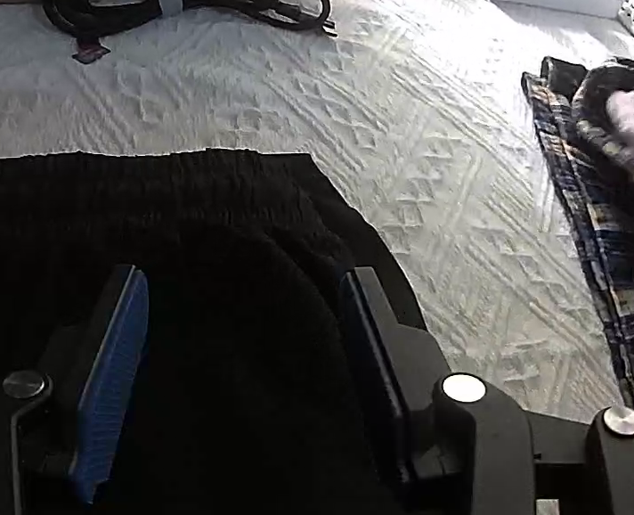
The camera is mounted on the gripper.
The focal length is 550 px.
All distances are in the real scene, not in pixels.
How far apart, point to point, are pixel (x=142, y=487) and pixel (x=609, y=208)? A rough figure will do. Spell it out.
Two hundred thirty-two millimetres.

quick q: pixel (x=0, y=197) farther from cam than pixel (x=609, y=208)? (Y/N)
N.

How far does the camera sit from pixel (x=619, y=396)? A rough figure will do. Spell it out.
One hundred ninety-two millimetres.

